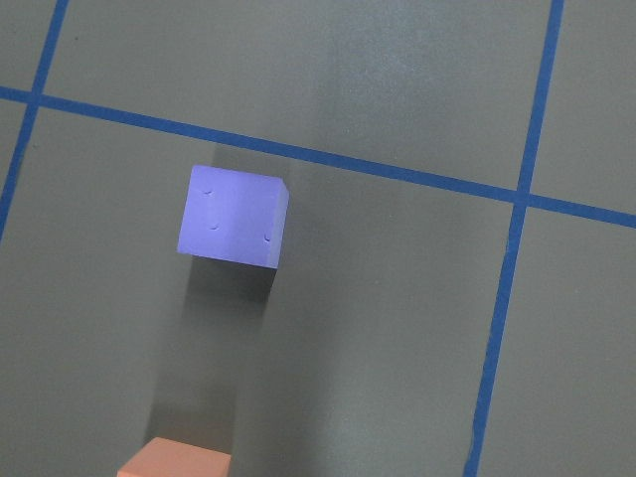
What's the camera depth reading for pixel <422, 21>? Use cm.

37.8

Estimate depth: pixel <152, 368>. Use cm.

35.7

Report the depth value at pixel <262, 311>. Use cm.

35.9

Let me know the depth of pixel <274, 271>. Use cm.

36.2

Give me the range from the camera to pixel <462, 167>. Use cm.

36.6

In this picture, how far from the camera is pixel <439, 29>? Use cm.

37.7

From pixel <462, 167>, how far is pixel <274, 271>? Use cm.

17.1

